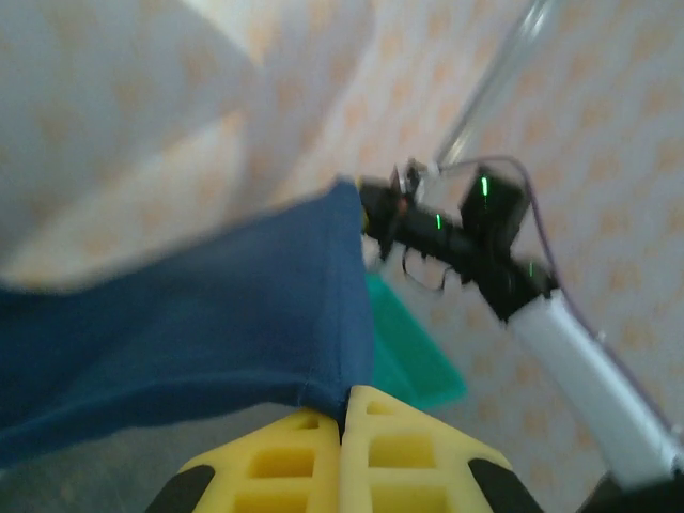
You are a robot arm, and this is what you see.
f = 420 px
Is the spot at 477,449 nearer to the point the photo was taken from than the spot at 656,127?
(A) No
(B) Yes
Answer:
(B) Yes
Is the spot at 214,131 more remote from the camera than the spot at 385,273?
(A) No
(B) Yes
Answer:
(A) No
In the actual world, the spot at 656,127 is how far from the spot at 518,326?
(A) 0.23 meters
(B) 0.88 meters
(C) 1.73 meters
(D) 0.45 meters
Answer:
(D) 0.45 meters
